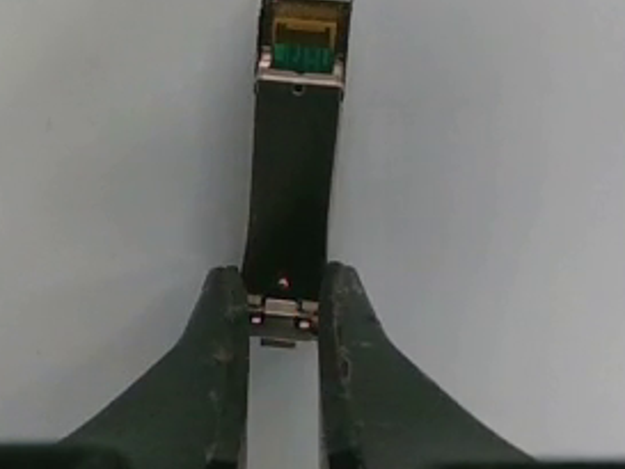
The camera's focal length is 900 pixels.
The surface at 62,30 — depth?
around 14.3 cm
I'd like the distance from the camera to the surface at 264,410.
around 17.5 cm
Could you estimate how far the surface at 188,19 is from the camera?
around 14.2 cm
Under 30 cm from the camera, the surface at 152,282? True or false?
true
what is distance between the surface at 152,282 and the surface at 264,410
around 3.4 cm
